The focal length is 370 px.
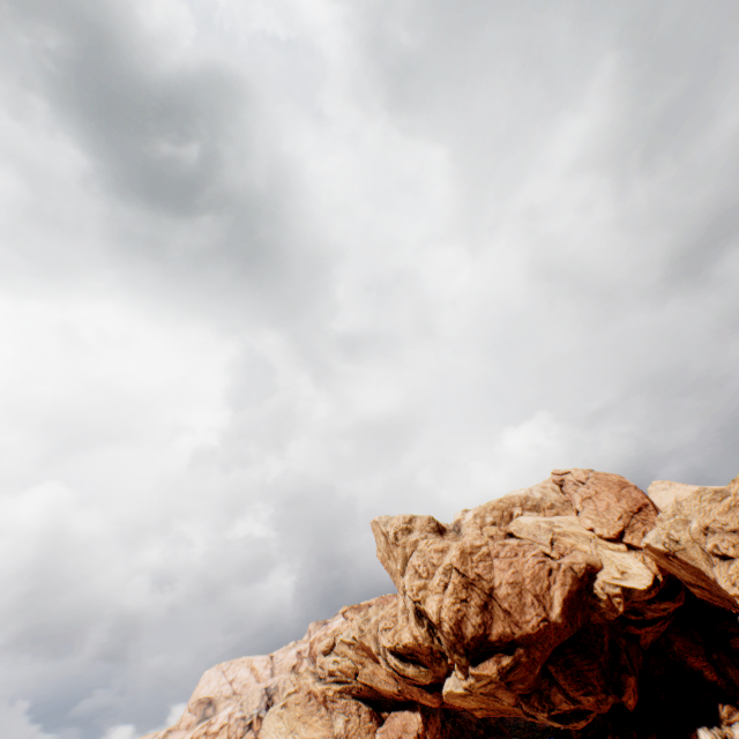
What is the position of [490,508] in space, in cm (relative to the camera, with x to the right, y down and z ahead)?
(2117, 2441, 6481)

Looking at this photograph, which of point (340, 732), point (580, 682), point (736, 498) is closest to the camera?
point (736, 498)

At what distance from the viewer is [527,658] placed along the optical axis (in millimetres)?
45625

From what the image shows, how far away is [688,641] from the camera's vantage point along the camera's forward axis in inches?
2116

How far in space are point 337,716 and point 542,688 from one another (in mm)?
47013

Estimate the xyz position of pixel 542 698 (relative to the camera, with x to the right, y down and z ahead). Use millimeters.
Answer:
(23126, 44009, 49500)

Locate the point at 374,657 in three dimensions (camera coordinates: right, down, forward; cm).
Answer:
(104, 5755, 7381)

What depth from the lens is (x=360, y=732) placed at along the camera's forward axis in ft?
238

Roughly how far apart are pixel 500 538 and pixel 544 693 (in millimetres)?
19105

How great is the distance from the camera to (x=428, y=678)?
210 feet

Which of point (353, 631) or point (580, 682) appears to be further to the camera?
point (353, 631)

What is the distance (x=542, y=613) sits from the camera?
149ft

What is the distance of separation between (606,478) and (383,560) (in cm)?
4165

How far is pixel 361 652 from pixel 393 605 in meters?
13.3

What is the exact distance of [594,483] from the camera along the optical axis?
61.8 m

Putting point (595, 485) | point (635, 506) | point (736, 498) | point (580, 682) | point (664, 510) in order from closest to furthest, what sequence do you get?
point (736, 498) → point (664, 510) → point (580, 682) → point (635, 506) → point (595, 485)

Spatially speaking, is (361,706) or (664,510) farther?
(361,706)

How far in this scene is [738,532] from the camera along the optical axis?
32.7 metres

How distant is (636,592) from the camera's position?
4859 centimetres

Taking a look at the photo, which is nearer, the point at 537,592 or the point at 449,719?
the point at 537,592

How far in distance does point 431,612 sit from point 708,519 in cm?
3296

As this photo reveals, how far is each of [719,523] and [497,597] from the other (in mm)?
25523

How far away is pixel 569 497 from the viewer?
2574 inches
